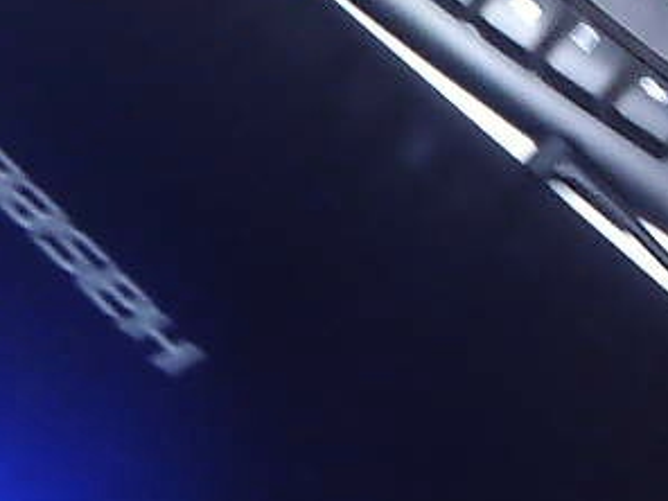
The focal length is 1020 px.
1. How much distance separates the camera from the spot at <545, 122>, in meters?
approximately 0.303 metres
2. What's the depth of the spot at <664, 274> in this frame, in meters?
approximately 0.293 metres
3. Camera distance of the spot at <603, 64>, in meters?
approximately 0.298 metres
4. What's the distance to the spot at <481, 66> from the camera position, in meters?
approximately 0.307 metres
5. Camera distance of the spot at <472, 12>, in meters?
approximately 0.307 metres
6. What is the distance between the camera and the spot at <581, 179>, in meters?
approximately 0.298 metres
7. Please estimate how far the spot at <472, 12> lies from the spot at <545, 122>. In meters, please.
approximately 0.039 metres
